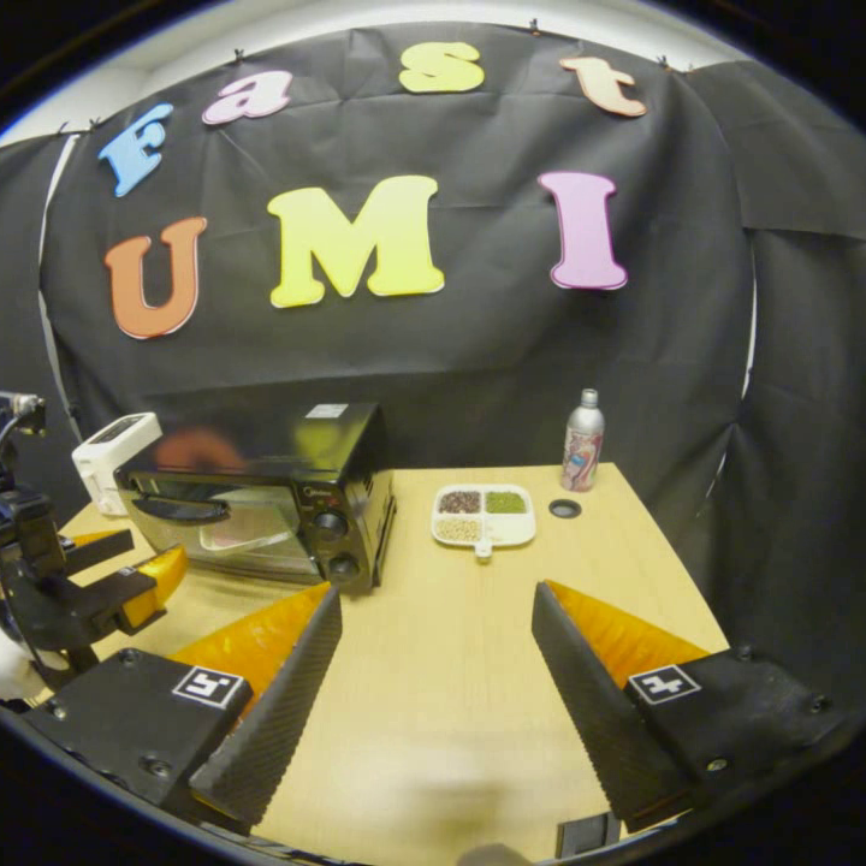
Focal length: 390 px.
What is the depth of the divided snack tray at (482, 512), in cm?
60.2
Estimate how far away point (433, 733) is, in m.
0.261
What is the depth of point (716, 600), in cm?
74.2
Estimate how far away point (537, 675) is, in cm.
32.0
